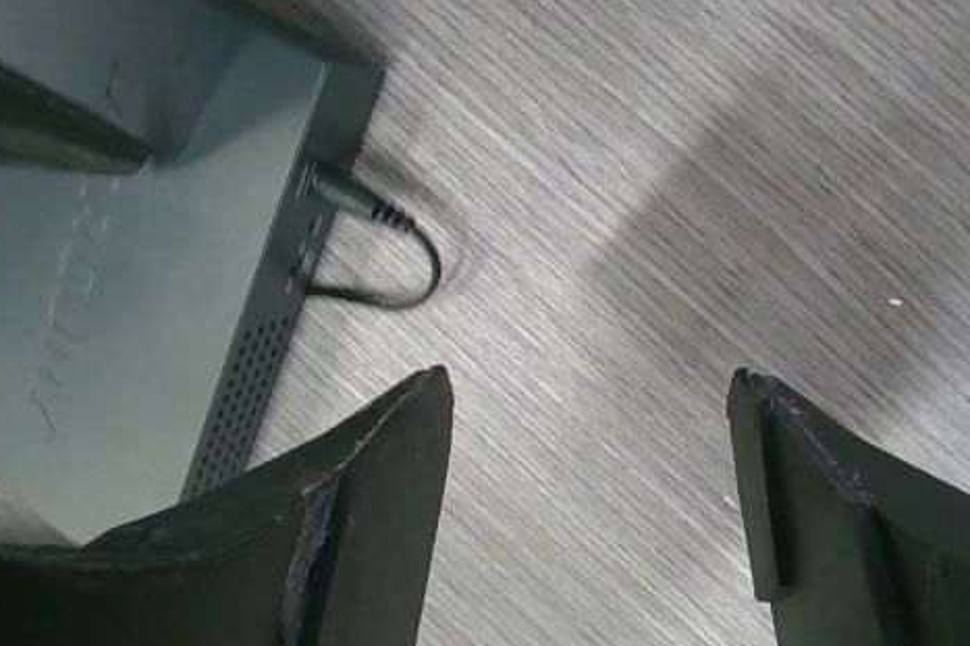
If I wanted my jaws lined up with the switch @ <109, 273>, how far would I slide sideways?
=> Left 0.127m
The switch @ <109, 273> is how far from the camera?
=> 0.209m
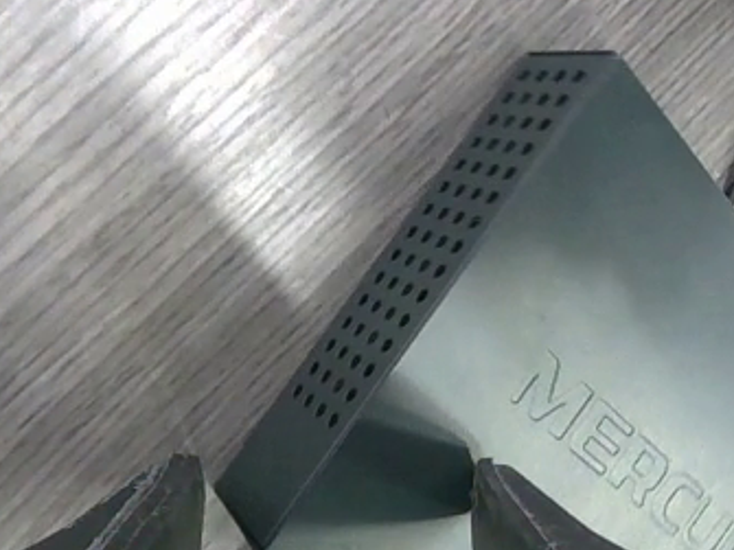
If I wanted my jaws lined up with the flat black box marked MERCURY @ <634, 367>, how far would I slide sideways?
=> Right 0.057m
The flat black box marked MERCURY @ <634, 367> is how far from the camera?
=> 0.161m
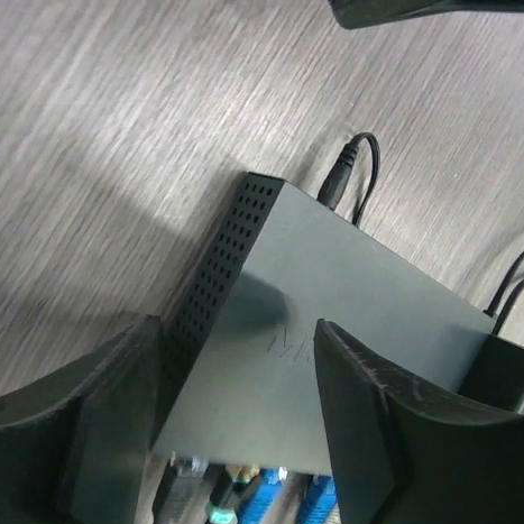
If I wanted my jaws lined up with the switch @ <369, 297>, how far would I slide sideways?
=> Right 0.052m
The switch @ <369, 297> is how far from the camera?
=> 0.175m
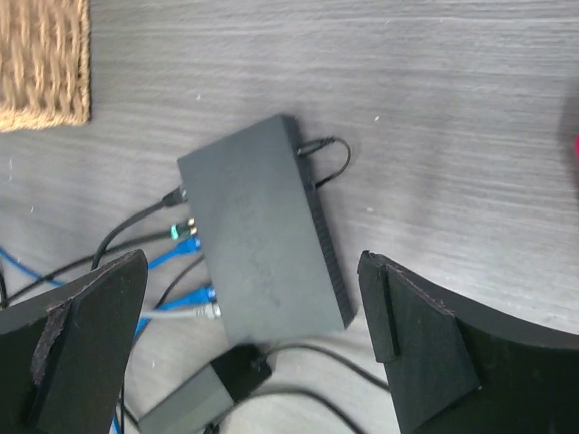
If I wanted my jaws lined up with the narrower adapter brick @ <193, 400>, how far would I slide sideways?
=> Left 0.048m
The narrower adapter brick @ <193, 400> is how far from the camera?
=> 0.297m
